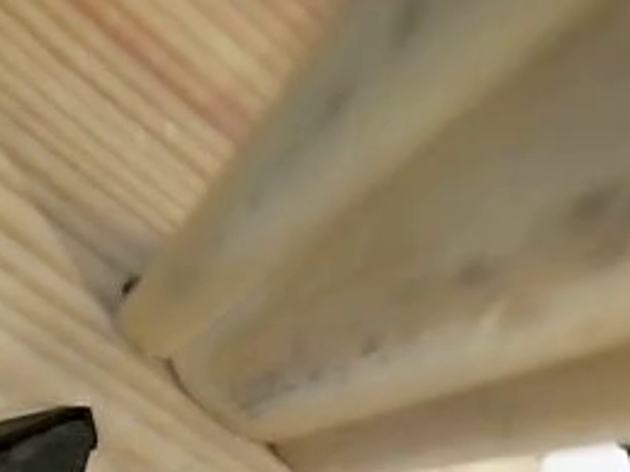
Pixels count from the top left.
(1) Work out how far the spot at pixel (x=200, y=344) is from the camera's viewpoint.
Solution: 11.7cm
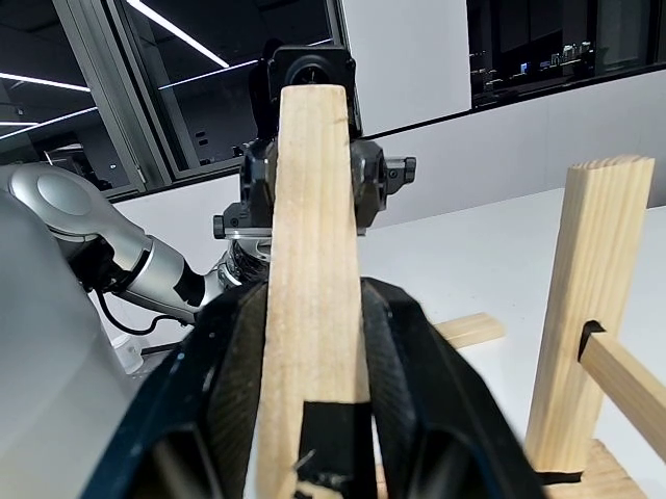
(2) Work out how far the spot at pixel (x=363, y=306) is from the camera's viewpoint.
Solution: 9.3cm
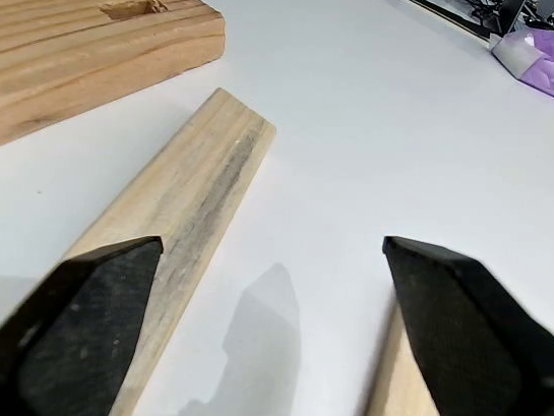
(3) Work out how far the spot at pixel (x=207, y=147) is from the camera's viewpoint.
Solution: 14.4cm
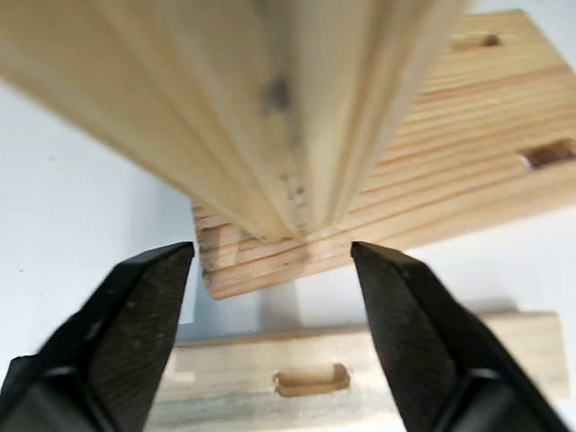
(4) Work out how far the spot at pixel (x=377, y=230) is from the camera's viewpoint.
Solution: 13.5cm
